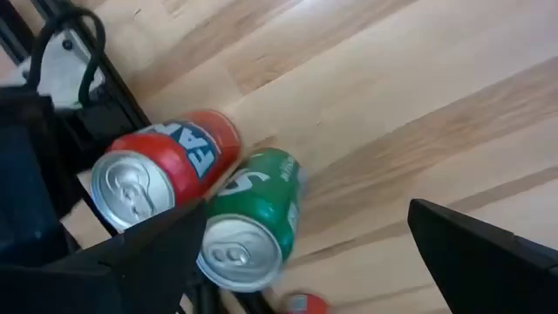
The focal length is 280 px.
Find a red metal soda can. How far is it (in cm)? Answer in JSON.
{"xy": [161, 168], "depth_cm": 16.2}
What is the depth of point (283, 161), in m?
0.24
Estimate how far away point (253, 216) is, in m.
0.16
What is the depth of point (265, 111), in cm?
26.2
